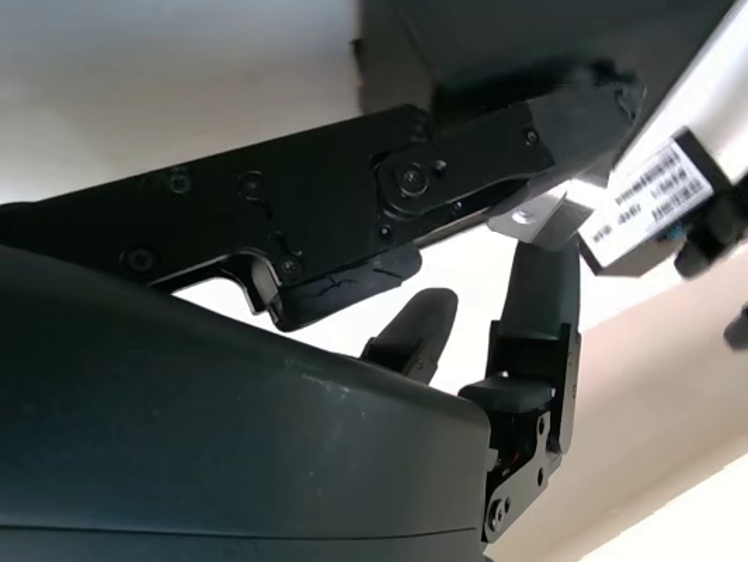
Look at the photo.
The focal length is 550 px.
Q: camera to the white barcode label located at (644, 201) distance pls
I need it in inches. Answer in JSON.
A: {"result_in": 12.5}
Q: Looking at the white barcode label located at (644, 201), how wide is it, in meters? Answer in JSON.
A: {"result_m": 0.039}
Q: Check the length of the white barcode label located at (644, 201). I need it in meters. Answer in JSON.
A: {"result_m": 0.073}
